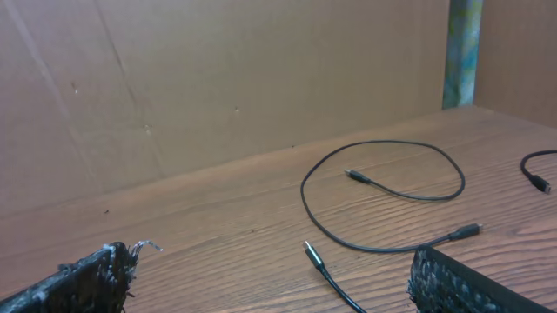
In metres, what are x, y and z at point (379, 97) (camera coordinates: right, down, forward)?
(0.233, -0.130, 0.638)

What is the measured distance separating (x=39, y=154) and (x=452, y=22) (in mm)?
911

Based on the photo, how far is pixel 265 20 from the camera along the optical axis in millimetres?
543

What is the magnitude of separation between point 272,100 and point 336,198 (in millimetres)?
269

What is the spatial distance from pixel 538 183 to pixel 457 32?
39.1 centimetres

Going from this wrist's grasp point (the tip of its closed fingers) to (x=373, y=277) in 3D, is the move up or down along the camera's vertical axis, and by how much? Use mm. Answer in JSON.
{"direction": "down", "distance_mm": 95}

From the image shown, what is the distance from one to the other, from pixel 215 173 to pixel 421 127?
17.86 inches

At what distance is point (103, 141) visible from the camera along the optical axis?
58.7cm

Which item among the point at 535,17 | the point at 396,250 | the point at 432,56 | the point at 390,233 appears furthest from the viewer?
the point at 432,56

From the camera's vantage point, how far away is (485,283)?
0.217 feet

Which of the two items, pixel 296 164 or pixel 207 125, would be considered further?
pixel 207 125

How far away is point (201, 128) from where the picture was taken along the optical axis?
0.61 meters

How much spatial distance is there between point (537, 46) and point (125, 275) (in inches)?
27.27

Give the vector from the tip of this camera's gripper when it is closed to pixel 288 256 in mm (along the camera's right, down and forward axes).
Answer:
(16, 90, 253)

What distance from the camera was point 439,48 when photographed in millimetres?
613

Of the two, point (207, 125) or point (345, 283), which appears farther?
point (207, 125)

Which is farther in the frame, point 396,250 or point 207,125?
point 207,125

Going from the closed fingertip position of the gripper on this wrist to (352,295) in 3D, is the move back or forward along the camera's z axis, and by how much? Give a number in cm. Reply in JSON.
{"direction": "forward", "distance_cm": 18.9}

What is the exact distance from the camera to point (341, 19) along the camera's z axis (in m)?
0.56

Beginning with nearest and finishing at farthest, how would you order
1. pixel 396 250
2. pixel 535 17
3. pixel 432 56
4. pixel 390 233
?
pixel 396 250
pixel 390 233
pixel 535 17
pixel 432 56

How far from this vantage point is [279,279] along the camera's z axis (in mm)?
319

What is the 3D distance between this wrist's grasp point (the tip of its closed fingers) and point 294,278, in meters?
0.25

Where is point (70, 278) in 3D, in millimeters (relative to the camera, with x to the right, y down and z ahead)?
(-50, 30, 68)

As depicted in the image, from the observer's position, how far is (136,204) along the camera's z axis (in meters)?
0.55

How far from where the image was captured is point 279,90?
59.9cm

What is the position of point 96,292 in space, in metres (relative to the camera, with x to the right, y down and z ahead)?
(-0.050, 0.038, 0.078)

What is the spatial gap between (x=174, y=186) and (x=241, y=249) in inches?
10.64
